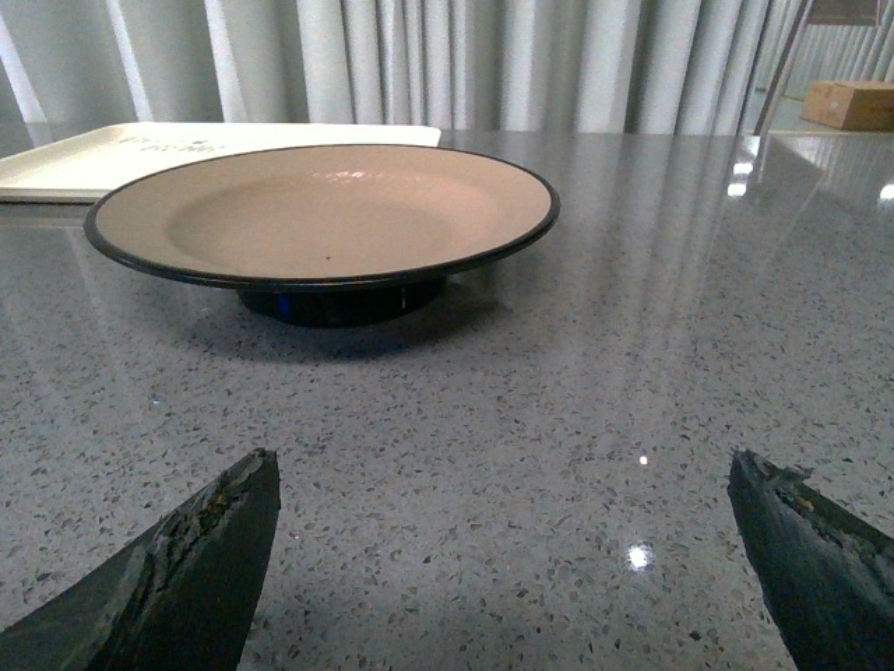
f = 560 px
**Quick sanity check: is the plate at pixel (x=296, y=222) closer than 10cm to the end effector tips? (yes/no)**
No.

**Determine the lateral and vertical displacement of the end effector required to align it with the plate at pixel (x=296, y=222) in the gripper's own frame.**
Left 9.7cm and down 3.3cm.

